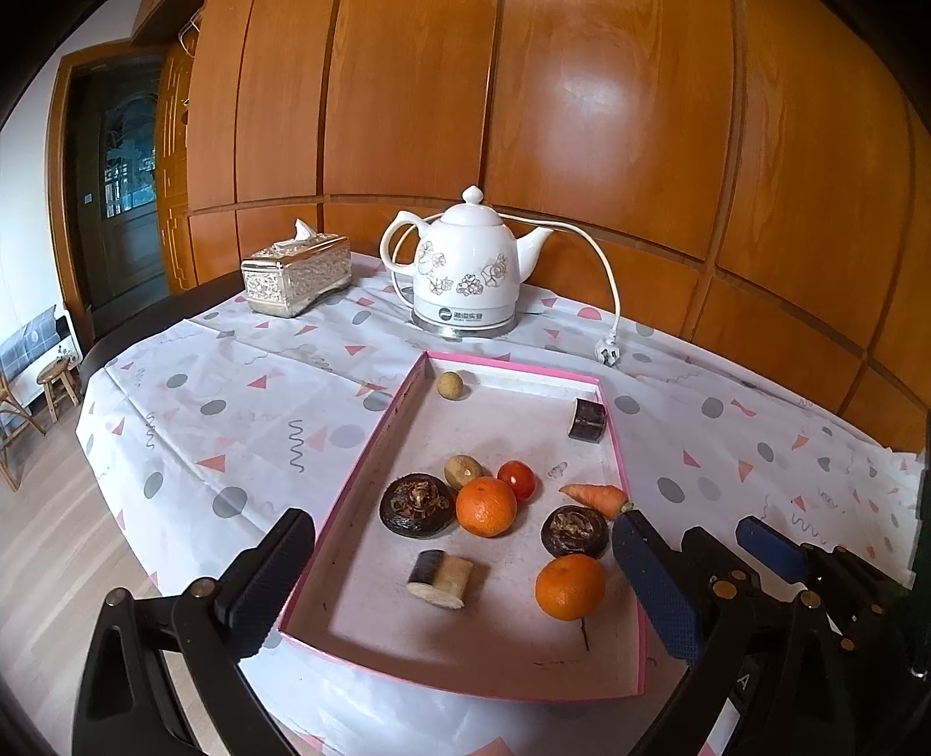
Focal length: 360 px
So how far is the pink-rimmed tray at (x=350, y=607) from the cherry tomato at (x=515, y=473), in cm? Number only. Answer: 13.9
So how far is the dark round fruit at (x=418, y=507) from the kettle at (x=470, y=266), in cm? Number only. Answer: 30.5
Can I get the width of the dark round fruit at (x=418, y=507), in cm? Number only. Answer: 4.7
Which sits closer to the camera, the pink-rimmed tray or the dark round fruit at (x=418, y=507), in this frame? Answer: pink-rimmed tray
